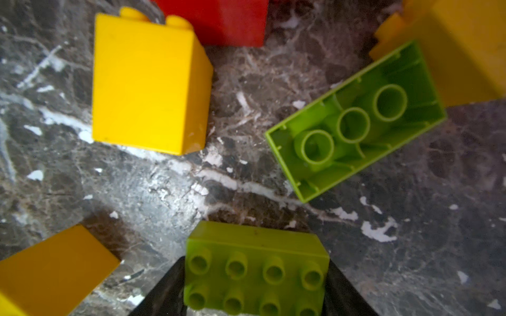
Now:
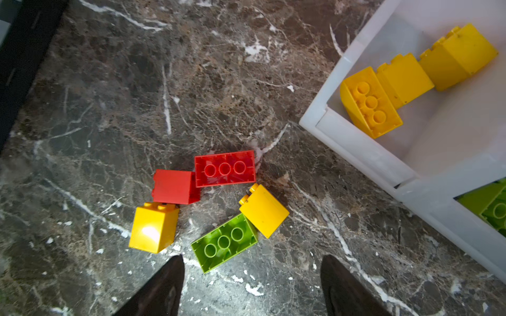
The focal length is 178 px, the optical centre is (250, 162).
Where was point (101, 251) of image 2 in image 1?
[39, 176]
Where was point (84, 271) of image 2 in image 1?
[10, 218]
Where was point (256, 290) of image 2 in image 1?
[383, 232]
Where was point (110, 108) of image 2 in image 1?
out of view
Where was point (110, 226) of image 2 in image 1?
[47, 118]
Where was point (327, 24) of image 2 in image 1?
out of view
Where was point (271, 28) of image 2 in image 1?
out of view
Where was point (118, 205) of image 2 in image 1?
[58, 65]
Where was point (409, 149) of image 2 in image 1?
out of view
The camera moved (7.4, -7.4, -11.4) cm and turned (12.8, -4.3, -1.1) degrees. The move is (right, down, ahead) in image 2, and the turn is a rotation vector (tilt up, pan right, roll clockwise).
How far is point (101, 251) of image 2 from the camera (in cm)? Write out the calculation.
In image 1: (39, 176)
Lens distortion: small, but non-square pixels can throw off triangulation
Depth by eye ≈ 21.5 cm
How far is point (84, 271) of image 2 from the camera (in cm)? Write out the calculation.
In image 1: (10, 218)
Lens distortion: small, but non-square pixels can throw off triangulation
Depth by eye ≈ 21.5 cm
